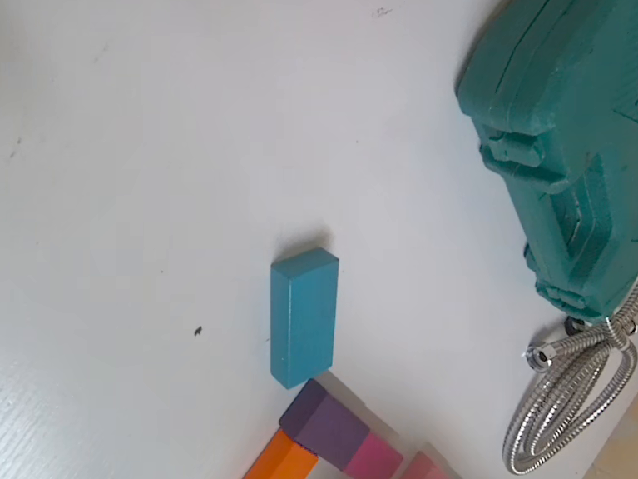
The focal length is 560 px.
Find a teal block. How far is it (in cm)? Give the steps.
Position in the image: (305, 274)
Edges: (298, 384), (305, 252)
Apparent size = sqrt((305 - 298)^2 + (384 - 252)^2) = 132 px
Physical size ≈ 6.3 cm
Depth = focal length * physical size / apparent size = 560 * 6.3 / 132 = 26.7 cm
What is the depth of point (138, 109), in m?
0.184
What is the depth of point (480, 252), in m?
0.364
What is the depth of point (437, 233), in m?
0.323
